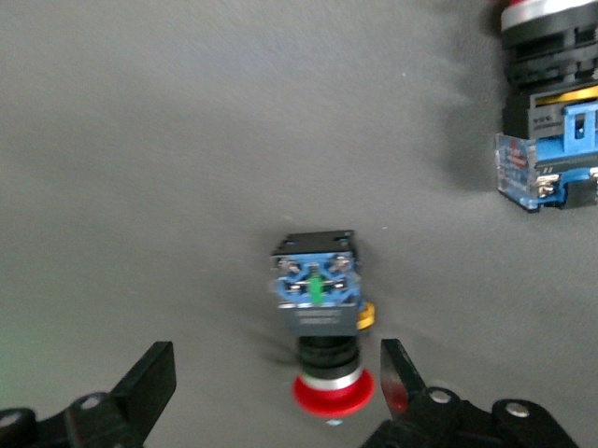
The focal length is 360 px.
**Question:** The spot at (132, 16) closer than the spot at (558, 77)? Return a boolean.
**Answer:** false

**Question:** What's the camera depth reading for the spot at (127, 198)?
**Answer:** Seen from the camera, the spot at (127, 198) lies at a depth of 0.19 metres.

**Question:** Tell me the distance from the camera to the spot at (331, 166).
**Answer:** Looking through the camera, the spot at (331, 166) is about 0.16 metres away.

